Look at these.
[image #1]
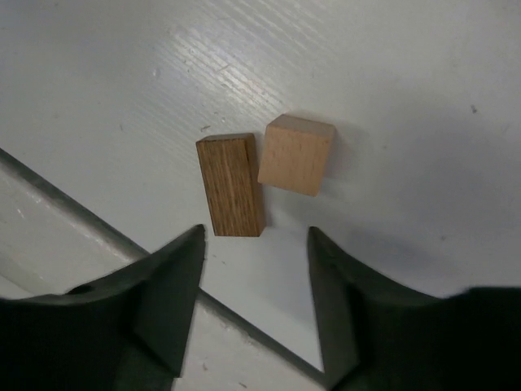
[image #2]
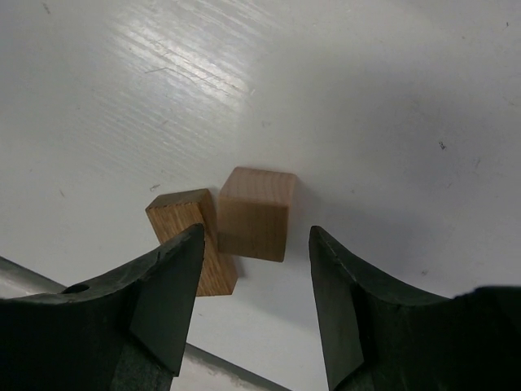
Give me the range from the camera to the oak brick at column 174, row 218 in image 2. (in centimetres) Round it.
16
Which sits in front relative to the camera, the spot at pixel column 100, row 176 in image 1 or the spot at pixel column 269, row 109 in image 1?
spot at pixel column 269, row 109 in image 1
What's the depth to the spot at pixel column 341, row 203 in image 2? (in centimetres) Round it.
15
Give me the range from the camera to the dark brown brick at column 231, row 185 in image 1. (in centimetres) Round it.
18
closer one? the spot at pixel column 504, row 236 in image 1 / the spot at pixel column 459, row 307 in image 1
spot at pixel column 459, row 307 in image 1
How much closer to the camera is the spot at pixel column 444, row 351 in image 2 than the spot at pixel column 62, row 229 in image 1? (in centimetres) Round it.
20
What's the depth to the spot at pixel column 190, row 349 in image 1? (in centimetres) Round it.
26
